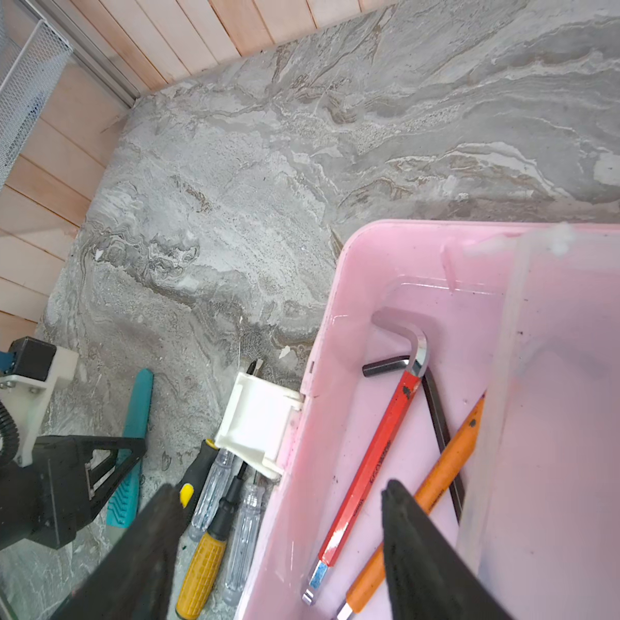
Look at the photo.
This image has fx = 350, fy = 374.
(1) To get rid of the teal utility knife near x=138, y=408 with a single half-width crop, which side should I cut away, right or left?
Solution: left
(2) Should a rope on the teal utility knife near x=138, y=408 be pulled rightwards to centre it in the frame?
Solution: yes
